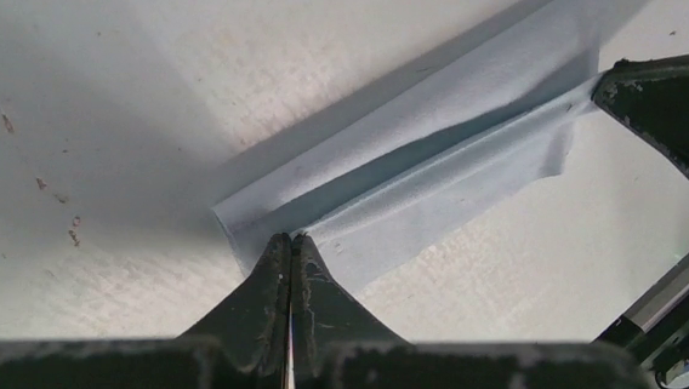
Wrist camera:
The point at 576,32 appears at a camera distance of 0.175m.
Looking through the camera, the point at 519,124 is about 0.181m away.
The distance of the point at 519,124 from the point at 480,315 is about 0.099m.
